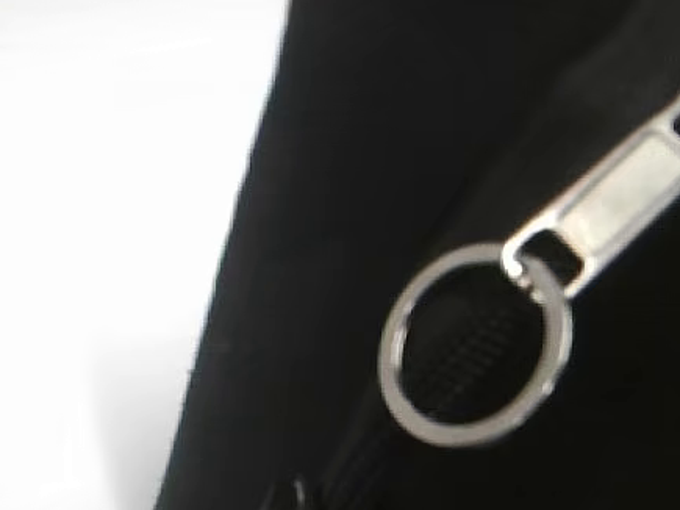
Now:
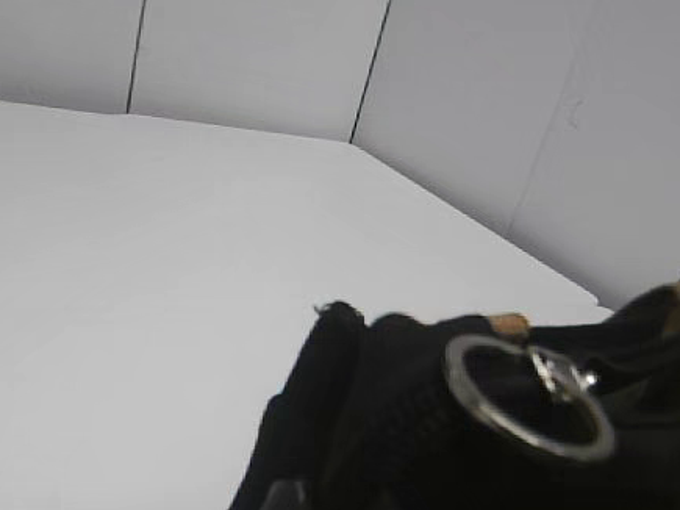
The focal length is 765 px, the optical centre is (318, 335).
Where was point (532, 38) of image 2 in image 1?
out of view
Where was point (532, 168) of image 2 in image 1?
out of view
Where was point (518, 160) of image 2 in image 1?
out of view
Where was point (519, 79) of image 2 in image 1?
out of view
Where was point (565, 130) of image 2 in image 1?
out of view
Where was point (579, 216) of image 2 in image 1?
out of view
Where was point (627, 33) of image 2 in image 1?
out of view
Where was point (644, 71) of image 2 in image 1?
out of view
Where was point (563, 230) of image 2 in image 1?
out of view
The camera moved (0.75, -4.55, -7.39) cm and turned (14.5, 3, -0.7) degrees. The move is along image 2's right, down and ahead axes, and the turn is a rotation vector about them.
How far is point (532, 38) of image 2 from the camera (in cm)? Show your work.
In image 1: out of view, so can't triangulate
Depth by eye ≈ 86.1 cm
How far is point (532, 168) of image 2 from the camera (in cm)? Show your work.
In image 1: out of view, so can't triangulate
Depth by eye ≈ 86.4 cm
